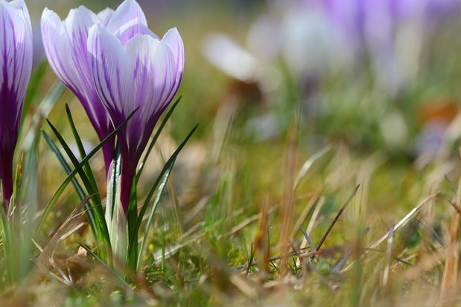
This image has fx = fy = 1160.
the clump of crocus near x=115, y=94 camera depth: 48.1cm
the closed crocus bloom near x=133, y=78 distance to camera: 48.2cm
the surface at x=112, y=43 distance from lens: 47.0cm
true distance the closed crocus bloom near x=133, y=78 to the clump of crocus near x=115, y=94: 1.0cm
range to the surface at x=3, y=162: 50.3cm
